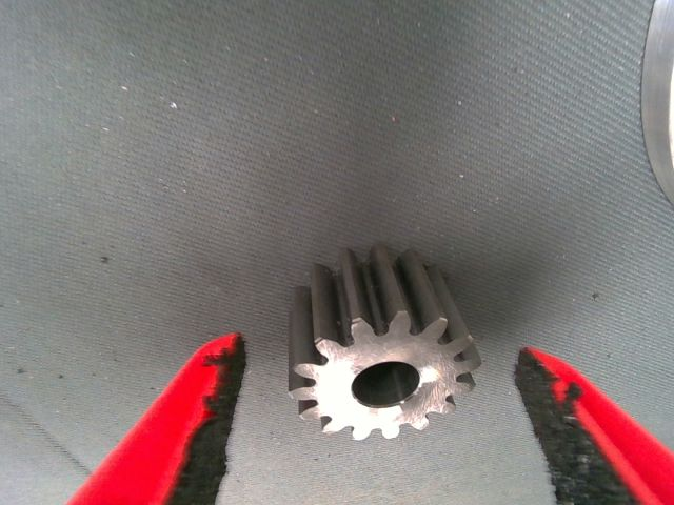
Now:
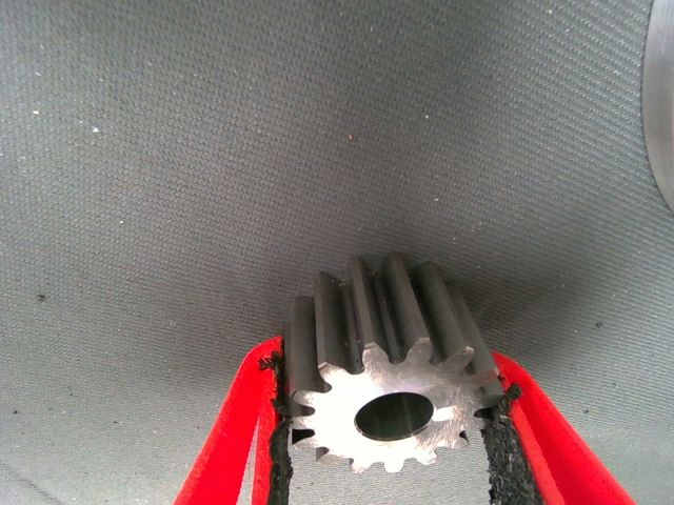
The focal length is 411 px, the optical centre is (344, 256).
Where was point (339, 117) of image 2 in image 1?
[386, 100]
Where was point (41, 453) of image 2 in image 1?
[79, 419]
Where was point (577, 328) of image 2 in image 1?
[578, 301]
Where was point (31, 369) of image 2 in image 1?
[81, 333]
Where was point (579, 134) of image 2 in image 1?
[587, 121]
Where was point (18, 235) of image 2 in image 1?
[90, 201]
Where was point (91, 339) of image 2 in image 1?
[141, 303]
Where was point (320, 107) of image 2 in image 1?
[371, 91]
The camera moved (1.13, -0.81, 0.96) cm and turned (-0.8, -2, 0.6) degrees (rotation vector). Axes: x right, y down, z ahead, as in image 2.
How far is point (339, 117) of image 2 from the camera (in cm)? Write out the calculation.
Same point in image 1: (386, 100)
Lens distortion: small
Corrected for the turn = (386, 100) rotated by (0.8, 2, -0.6) degrees = (399, 92)
Disparity in x = 399 - 339 = 60 px
Pixels from centre = 399 - 344 = 55 px
Depth = (focal length · move right - pixels from centre · move ahead) / disparity = (411 · 1.13 - 55 · 0.96) / 60 = (464.43 - 52.8) / 60 = 411.63 / 60 = 6.9 cm
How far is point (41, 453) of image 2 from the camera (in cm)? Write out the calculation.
Same point in image 1: (79, 419)
Lens distortion: small
Corrected for the turn = (79, 419) rotated by (0.8, 2, -0.6) degrees = (102, 412)
Disparity in x = 102 - 41 = 61 px
Pixels from centre = 102 - 344 = -242 px
Depth = (focal length · move right - pixels from centre · move ahead) / disparity = (411 · 1.13 - (-242) · 0.96) / 61 = (464.43 - (-232.32)) / 61 = 696.75 / 61 = 11.4 cm
